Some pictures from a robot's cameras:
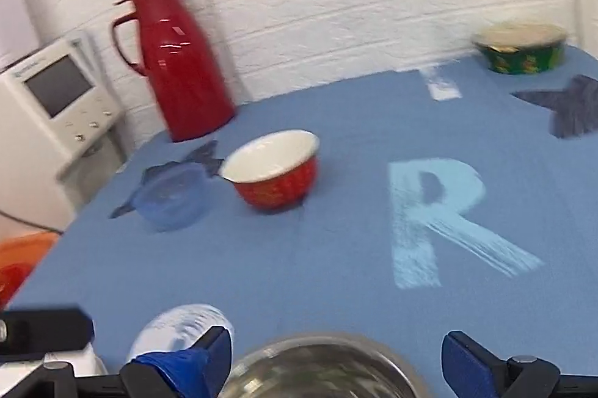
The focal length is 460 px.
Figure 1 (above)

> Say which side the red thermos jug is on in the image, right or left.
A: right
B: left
B
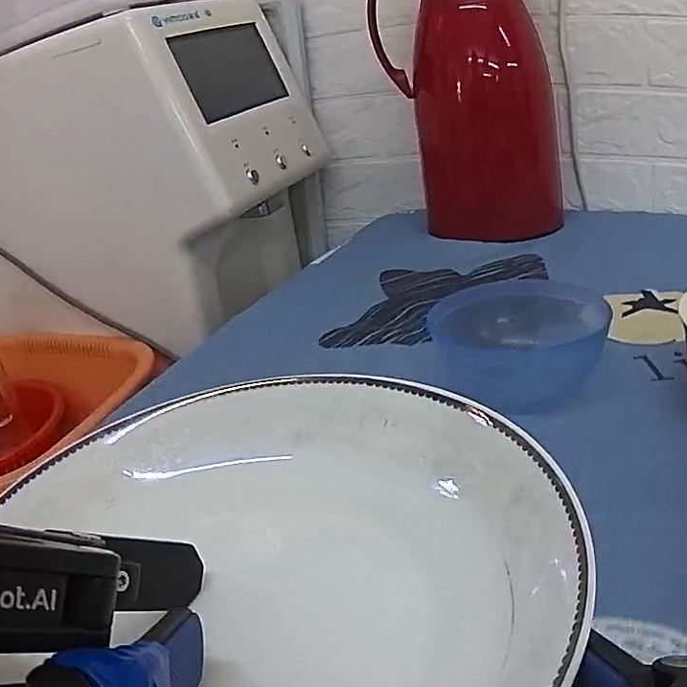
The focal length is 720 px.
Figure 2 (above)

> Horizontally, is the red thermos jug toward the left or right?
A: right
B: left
A
